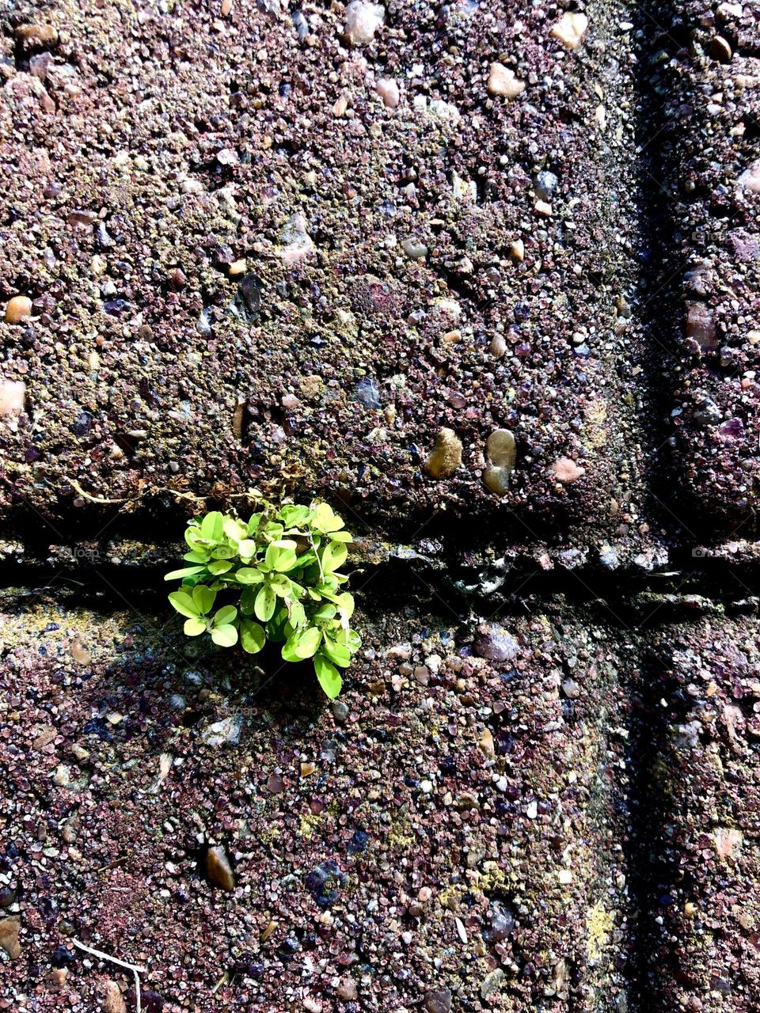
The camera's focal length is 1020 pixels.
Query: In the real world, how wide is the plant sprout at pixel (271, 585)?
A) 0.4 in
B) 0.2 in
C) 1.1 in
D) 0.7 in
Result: C
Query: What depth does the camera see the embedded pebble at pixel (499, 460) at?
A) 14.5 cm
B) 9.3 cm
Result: A
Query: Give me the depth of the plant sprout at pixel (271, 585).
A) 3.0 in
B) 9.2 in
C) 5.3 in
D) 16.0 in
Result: C
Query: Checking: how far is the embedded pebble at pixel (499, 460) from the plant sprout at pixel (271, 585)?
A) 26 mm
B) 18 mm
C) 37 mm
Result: C
